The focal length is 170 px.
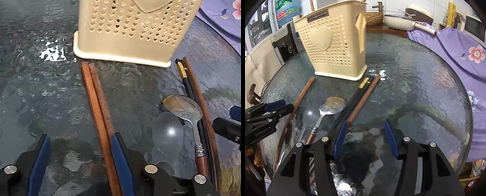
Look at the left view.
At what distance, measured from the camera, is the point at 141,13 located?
0.526 ft

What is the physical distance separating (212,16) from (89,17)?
767 mm

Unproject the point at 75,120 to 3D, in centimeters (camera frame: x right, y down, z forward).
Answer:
(-3.8, 2.0, 14.2)

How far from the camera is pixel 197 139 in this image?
5.82 inches

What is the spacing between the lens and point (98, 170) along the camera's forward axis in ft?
0.399

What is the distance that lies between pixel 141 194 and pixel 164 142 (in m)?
0.084

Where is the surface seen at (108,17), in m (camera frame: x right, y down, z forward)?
(-0.009, -0.082, 0.160)

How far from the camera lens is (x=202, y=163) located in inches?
5.22

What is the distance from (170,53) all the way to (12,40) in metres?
0.211

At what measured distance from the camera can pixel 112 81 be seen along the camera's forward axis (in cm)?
18.4

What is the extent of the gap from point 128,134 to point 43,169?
8.2 cm

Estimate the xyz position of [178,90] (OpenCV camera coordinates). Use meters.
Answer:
(0.074, -0.009, 0.209)

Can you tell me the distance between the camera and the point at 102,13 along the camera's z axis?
156 millimetres

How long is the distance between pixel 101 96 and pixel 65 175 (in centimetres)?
8.0

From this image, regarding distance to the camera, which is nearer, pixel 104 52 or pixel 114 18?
pixel 114 18

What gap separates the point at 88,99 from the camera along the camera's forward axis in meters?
0.161

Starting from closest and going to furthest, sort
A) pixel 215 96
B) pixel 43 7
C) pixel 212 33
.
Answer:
pixel 215 96, pixel 43 7, pixel 212 33

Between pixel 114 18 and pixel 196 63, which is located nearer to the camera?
pixel 114 18

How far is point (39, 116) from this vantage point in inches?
5.25

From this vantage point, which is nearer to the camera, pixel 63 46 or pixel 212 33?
pixel 63 46

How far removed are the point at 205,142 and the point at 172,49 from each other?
0.119 m

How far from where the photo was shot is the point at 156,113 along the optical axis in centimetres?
17.4

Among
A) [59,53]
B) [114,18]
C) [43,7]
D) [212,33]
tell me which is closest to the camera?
[114,18]
